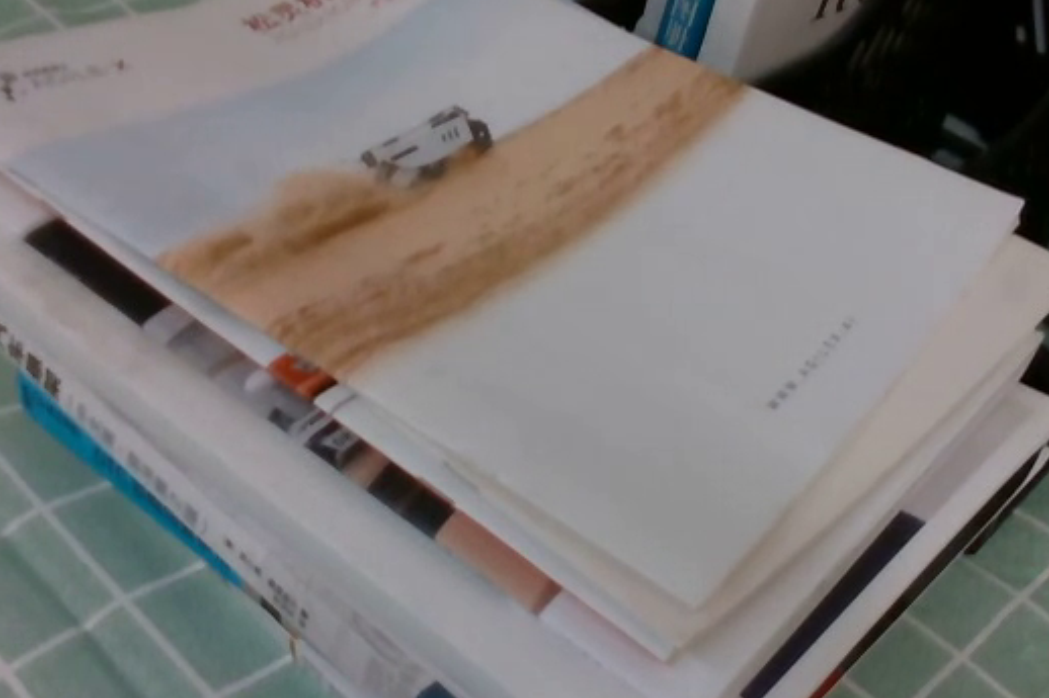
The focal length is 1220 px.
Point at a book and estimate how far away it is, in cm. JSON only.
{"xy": [620, 278], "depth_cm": 34.8}
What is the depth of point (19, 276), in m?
0.325
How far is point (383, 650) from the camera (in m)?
0.286
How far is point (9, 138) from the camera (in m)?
0.345
